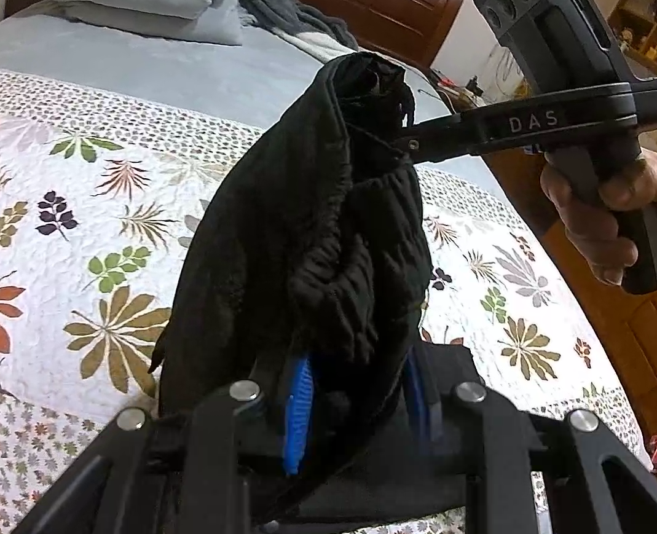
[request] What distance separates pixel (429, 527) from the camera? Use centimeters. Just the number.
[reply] 33.3
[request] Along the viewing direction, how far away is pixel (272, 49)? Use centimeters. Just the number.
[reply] 112.3
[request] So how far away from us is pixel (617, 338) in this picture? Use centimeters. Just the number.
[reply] 136.1
